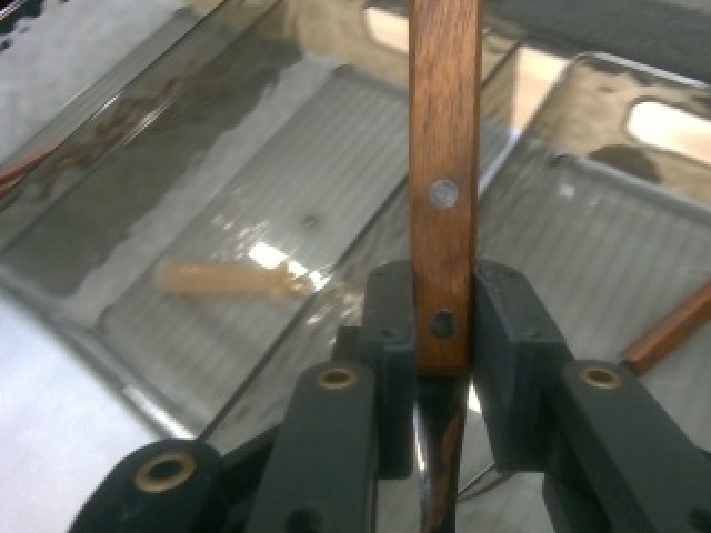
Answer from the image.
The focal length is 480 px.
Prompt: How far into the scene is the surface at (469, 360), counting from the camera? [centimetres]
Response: Its depth is about 8.8 centimetres.

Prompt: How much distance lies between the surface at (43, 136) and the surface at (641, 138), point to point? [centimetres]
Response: Roughly 43.9 centimetres.

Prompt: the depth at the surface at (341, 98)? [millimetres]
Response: Looks like 361 millimetres.

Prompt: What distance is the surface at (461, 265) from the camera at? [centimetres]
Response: 8.5 centimetres, roughly.

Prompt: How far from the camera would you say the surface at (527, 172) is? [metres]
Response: Estimated at 0.257 metres.

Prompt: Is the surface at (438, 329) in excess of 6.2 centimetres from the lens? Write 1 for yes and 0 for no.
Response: 1

